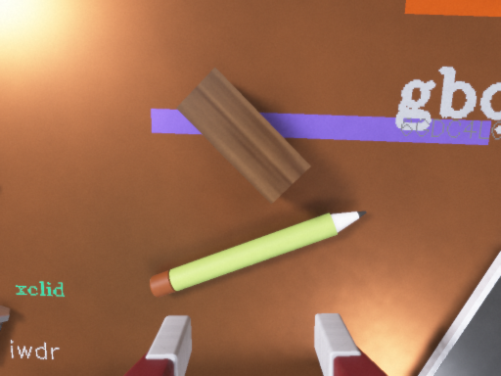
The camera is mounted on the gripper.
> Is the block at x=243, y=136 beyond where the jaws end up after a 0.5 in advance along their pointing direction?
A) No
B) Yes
B) Yes
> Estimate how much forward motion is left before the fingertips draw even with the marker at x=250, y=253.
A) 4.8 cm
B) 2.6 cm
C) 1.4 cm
A) 4.8 cm
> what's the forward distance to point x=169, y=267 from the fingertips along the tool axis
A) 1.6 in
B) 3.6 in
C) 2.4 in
C) 2.4 in
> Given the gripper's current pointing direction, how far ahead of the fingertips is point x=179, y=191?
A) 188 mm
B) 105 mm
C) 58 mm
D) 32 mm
C) 58 mm
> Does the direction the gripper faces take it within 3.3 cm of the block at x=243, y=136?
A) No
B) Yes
A) No
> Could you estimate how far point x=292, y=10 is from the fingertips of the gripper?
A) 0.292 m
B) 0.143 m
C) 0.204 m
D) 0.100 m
B) 0.143 m
